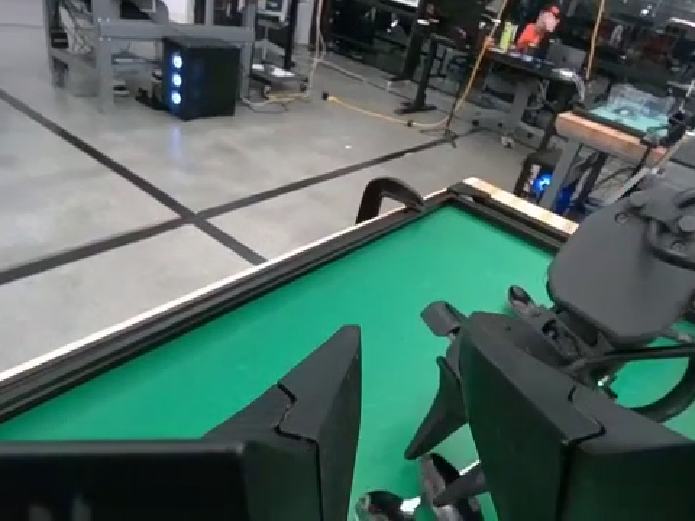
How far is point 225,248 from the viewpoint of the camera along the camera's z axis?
2.017 metres

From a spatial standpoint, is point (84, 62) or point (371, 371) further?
point (84, 62)

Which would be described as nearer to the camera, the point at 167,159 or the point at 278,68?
the point at 167,159

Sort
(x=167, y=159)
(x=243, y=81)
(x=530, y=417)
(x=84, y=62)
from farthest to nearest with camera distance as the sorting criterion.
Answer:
(x=243, y=81) > (x=84, y=62) > (x=167, y=159) > (x=530, y=417)

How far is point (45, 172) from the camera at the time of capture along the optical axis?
2.242 metres

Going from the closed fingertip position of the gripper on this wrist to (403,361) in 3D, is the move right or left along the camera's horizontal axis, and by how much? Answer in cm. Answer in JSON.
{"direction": "right", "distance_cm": 3.9}

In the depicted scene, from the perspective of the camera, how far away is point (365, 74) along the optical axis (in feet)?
17.692

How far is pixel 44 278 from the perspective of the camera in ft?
5.386

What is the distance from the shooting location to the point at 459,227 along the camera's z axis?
2.370 feet

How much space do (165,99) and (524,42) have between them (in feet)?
8.835

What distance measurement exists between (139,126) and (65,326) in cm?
180.7

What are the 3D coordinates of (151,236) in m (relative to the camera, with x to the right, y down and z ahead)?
(-0.808, -0.098, 1.972)

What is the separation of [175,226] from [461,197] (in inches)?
62.28

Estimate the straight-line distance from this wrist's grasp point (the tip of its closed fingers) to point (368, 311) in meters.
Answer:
0.391

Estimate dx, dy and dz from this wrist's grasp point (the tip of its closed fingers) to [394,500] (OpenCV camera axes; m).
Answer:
(0.016, 0.139, 0.198)

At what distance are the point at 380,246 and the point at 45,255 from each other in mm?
1605

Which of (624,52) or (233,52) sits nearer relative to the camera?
(233,52)

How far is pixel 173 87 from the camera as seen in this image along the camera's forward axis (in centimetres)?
309.4

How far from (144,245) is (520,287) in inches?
66.59

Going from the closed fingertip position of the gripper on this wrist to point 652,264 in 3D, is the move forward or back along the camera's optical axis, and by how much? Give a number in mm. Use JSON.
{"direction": "forward", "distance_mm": 101}

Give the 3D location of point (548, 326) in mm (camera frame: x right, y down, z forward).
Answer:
(113, 37, 257)

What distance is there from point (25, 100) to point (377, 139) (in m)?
2.295

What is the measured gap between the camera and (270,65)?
411.3 cm

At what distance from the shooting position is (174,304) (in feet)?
1.398

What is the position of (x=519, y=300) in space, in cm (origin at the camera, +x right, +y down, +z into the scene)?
(20.6, 4.8, 55.3)

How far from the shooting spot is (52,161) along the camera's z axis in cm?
234.7

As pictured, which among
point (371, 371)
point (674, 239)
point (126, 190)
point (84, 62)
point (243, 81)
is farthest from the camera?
point (243, 81)
